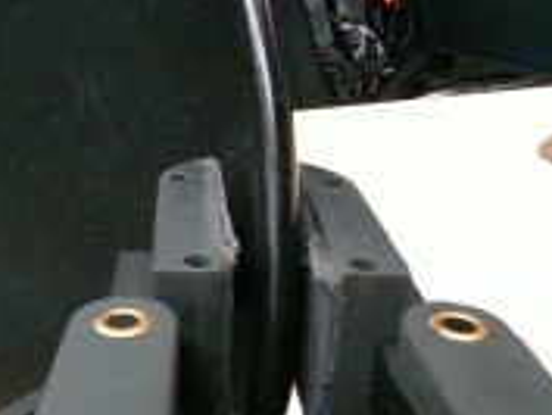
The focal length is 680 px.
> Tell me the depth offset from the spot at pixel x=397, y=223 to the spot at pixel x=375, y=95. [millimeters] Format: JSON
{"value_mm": 1512}
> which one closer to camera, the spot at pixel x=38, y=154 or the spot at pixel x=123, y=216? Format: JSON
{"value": "spot at pixel x=123, y=216"}
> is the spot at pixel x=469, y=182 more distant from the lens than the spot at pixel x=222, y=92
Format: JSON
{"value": true}
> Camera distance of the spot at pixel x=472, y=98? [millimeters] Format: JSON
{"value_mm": 519}
